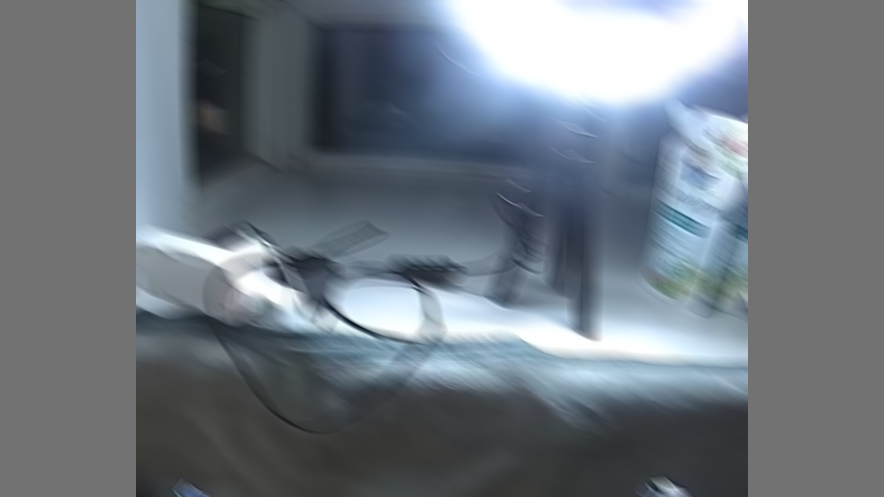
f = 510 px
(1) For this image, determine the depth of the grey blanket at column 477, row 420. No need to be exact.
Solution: 361 mm.
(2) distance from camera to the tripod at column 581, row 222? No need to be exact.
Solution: 442 mm.
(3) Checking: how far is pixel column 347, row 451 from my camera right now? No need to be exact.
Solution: 362 mm.
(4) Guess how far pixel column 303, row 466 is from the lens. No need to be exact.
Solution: 361 mm.
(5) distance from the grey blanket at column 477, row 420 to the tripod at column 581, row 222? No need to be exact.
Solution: 198 mm.
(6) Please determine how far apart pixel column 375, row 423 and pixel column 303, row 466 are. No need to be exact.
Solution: 71 mm.
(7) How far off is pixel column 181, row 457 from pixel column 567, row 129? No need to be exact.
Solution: 449 mm.
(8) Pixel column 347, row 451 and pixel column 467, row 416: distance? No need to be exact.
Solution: 97 mm.
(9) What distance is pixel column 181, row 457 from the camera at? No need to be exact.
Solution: 382 mm.
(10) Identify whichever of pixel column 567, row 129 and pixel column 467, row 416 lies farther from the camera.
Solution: Pixel column 567, row 129.
